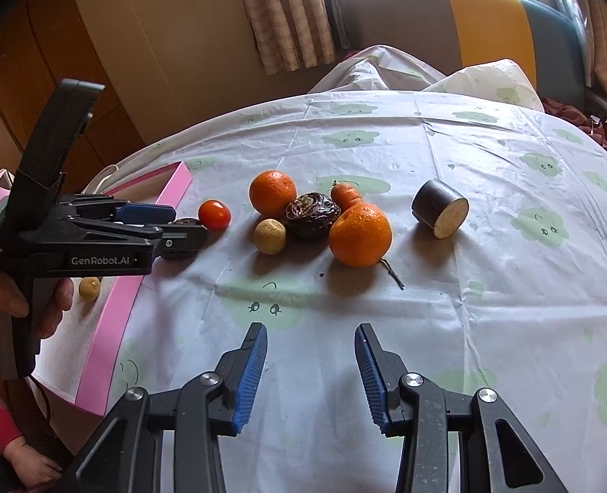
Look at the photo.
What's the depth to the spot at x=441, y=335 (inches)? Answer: 4.7 in
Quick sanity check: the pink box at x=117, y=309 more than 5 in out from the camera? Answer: yep
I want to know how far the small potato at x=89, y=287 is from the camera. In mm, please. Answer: 197 mm
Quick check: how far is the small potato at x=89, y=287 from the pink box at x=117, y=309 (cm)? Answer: 7.0 cm
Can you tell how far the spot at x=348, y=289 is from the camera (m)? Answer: 0.156 m
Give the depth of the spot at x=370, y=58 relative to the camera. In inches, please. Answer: 22.4 in
